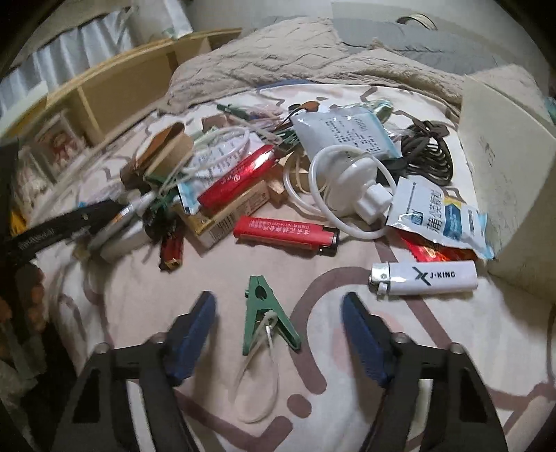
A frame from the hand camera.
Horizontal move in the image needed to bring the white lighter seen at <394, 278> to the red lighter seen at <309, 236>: left.
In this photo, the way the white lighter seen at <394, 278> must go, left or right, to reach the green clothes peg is left.
